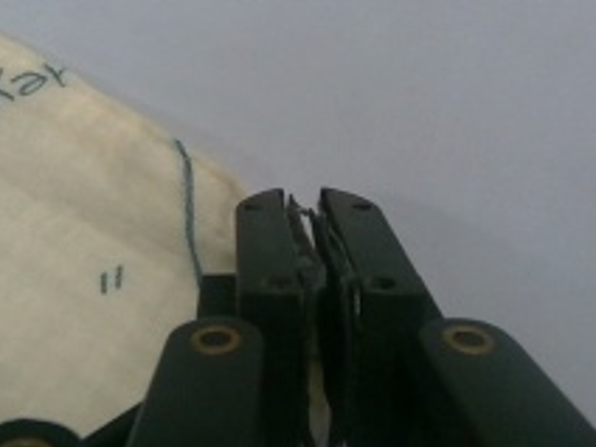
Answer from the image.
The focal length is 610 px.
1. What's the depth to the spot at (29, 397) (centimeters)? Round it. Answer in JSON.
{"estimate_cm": 10}
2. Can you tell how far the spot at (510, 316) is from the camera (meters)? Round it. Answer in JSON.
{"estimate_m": 0.11}
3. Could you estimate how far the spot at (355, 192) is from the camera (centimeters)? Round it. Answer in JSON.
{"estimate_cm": 12}
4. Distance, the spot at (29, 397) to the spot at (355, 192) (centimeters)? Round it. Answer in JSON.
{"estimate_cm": 7}
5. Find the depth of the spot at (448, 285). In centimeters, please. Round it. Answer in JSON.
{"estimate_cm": 11}
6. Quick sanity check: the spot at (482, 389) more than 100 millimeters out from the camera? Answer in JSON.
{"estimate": false}
